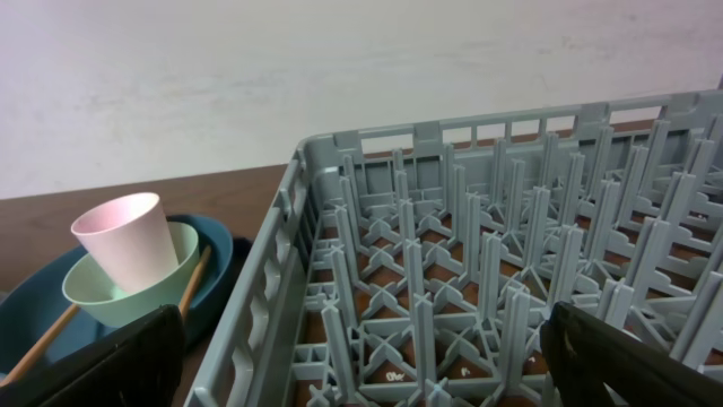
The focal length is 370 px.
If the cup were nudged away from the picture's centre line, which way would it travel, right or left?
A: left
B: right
A

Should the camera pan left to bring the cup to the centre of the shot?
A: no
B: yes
B

